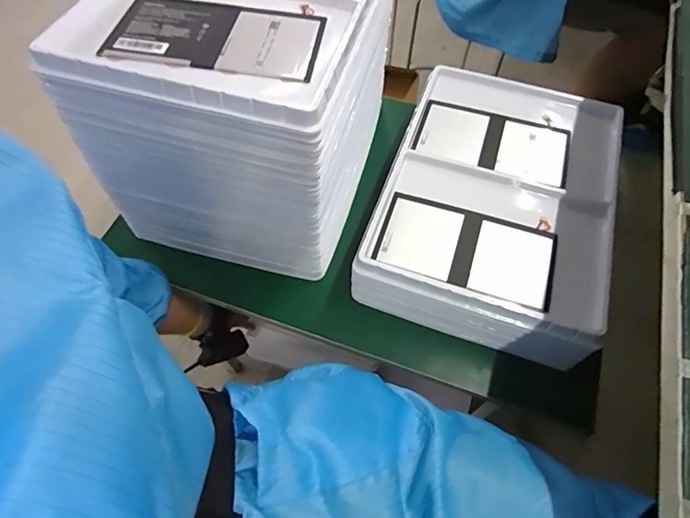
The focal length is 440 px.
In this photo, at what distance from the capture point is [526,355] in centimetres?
46.9

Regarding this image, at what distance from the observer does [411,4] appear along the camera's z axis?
1.20 metres

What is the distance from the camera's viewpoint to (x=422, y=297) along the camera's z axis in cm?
44.8

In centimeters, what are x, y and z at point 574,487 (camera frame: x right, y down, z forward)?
(15.4, 15.4, 30.3)

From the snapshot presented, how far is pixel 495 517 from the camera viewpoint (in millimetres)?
287

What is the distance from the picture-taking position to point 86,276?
0.641 feet

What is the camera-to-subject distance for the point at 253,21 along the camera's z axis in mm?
396

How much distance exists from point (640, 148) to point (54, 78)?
145.6cm

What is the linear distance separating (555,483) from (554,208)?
288 millimetres

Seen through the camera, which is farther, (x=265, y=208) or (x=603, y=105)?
(x=603, y=105)

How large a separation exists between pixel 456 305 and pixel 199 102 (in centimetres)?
29.3

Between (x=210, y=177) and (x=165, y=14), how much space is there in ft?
0.48

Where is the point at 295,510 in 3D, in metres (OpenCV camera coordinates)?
(-0.031, 0.158, 0.279)

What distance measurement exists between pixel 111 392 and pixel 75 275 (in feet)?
0.18

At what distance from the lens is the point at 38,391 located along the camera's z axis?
0.531 feet

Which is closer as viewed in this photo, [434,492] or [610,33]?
[434,492]

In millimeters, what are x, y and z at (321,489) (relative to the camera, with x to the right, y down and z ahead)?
(-15, 149, 287)

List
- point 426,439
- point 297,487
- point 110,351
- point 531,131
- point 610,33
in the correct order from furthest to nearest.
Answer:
point 610,33, point 531,131, point 426,439, point 297,487, point 110,351

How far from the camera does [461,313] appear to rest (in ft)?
1.47

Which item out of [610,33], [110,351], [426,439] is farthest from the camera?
[610,33]

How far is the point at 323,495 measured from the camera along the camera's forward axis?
11.27 inches

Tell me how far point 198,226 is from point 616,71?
3.624ft

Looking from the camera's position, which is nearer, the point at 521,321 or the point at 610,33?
the point at 521,321
